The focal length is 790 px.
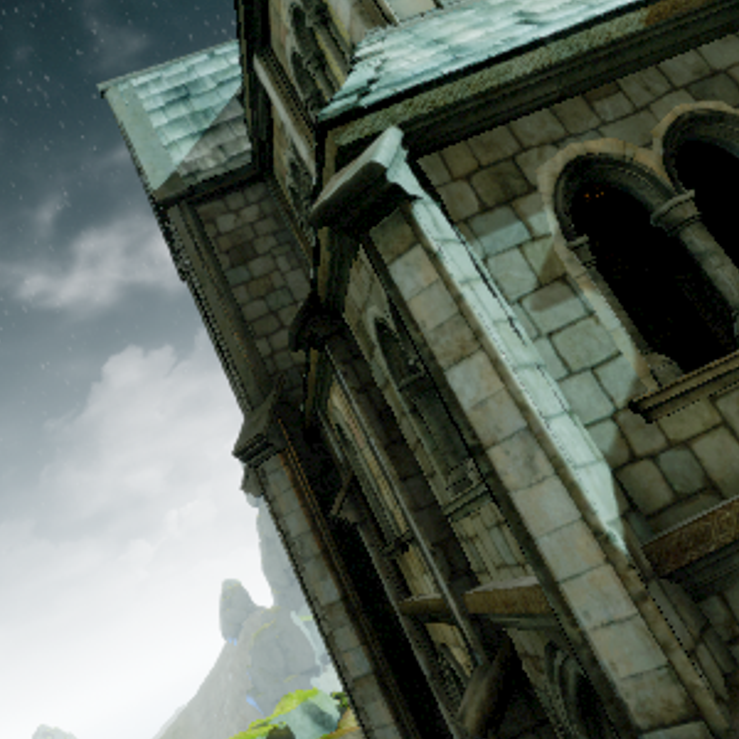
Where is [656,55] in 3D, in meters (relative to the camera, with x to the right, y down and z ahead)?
(2.32, -2.62, 6.58)

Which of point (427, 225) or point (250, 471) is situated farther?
point (250, 471)

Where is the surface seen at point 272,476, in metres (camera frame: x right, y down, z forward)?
(-1.93, 1.90, 15.15)

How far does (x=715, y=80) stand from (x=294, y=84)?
7.17 meters

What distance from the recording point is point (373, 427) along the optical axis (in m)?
8.88

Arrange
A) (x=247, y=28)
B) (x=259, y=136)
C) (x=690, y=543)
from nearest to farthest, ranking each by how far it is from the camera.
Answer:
(x=690, y=543) → (x=247, y=28) → (x=259, y=136)

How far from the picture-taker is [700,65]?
6.72m

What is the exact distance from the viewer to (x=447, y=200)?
20.1ft

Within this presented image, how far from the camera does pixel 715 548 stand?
5377 mm

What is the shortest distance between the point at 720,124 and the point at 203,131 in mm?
13781

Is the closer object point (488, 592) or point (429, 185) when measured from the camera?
point (429, 185)

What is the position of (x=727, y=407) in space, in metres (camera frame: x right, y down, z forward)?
(2.37, 0.19, 5.89)

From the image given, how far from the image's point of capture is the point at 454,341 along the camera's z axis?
561 cm

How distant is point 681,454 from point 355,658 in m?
9.93

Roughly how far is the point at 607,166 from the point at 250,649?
84448 mm

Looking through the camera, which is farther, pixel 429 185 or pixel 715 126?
pixel 715 126

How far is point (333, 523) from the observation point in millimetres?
15039

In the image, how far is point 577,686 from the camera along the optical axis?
738 centimetres

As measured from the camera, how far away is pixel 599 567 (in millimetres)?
5237

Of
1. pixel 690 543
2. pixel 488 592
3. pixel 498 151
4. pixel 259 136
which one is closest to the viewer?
pixel 690 543

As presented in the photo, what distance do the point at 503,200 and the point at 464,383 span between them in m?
1.55

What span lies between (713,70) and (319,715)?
1536 inches

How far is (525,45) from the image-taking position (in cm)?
657
